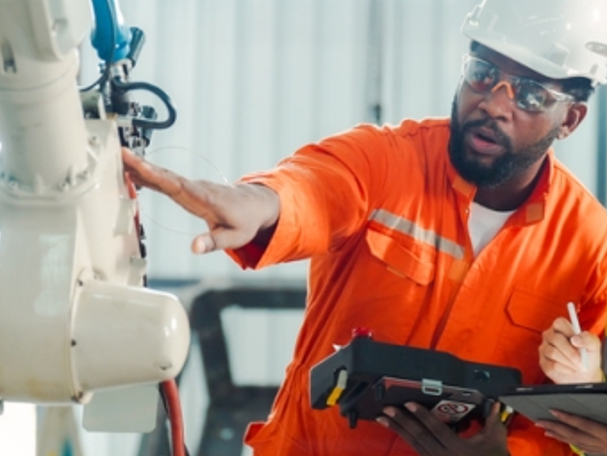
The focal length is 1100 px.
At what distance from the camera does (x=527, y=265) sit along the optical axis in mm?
2238

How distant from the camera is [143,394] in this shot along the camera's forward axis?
5.14ft

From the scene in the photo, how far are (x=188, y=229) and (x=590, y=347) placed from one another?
290 cm

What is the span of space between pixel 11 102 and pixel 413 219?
46.6 inches

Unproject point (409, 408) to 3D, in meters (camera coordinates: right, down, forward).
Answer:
(0.19, 0.33, 2.00)

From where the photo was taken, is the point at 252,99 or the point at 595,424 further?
the point at 252,99

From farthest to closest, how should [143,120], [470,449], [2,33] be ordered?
1. [470,449]
2. [143,120]
3. [2,33]

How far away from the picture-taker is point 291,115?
4.87m

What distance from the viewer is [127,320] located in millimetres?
1293

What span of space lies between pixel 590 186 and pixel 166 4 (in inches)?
79.5

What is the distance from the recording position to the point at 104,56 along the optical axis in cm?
150

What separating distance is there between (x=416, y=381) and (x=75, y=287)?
0.78 metres

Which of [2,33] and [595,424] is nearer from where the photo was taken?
[2,33]

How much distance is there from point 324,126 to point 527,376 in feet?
9.02

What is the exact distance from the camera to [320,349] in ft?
7.51

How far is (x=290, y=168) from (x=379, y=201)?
29 centimetres

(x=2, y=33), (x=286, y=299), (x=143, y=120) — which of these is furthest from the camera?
(x=286, y=299)

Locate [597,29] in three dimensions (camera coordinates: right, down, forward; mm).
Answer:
(644, -435, 2392)

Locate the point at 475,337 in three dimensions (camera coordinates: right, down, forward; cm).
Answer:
(35, 22, 220)

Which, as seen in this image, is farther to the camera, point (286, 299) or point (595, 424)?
point (286, 299)

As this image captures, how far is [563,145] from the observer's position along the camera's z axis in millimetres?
4686

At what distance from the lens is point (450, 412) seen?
2.03m

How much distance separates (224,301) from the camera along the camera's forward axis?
186 inches
